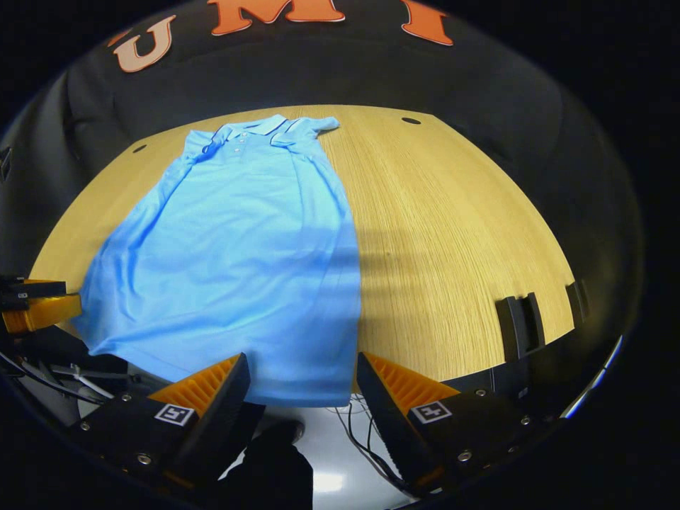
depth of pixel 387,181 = 28.8 centimeters
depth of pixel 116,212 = 23.9 centimeters
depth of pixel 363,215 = 24.6 centimeters
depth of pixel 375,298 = 18.7 centimeters
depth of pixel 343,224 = 22.5 centimeters
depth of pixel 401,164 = 32.2 centimeters
